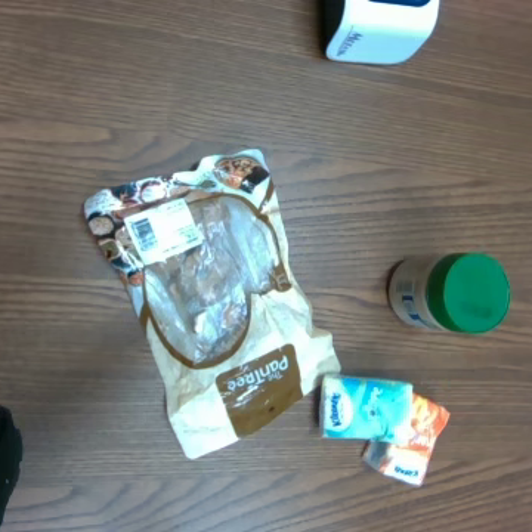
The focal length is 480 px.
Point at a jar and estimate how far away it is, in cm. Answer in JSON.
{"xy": [449, 288], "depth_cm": 37.6}
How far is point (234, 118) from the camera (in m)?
0.420
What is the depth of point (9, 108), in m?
0.370
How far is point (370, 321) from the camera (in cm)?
45.0
